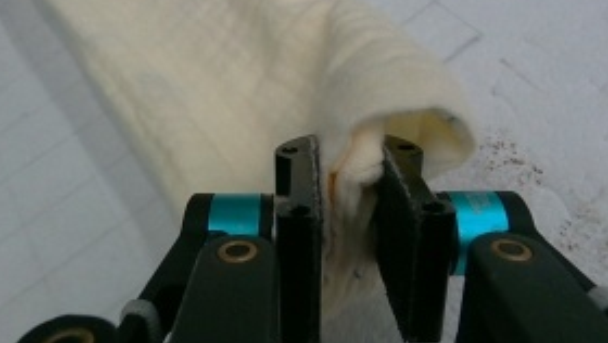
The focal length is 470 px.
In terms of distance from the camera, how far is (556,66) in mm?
133

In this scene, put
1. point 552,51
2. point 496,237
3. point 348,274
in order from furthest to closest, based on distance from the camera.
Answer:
point 552,51, point 348,274, point 496,237

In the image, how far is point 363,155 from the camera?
0.100m

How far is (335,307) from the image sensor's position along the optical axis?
0.319 ft

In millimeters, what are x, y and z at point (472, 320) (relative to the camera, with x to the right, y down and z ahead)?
(25, 22, 71)

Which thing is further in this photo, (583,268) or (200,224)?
(583,268)

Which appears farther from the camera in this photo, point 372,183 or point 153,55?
point 153,55

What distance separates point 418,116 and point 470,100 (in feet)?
0.104

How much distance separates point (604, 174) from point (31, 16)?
0.203 meters

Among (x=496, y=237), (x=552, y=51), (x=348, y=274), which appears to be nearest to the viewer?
(x=496, y=237)

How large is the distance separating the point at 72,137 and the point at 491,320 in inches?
5.34

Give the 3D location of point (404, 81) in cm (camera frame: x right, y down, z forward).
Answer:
(2.4, -2.1, 11.1)

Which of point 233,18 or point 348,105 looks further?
point 233,18

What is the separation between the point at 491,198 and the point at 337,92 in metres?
0.048

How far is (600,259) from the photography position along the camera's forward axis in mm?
109

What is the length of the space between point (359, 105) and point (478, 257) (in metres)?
0.048

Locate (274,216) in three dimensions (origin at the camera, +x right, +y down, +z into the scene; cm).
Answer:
(-0.5, 0.8, 8.1)

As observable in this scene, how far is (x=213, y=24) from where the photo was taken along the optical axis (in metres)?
0.151

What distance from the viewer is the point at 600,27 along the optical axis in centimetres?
13.6

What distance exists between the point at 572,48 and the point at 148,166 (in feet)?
0.413

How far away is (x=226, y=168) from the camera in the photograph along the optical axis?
4.68 inches

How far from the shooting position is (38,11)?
0.597 ft

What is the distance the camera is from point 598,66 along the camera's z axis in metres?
0.131
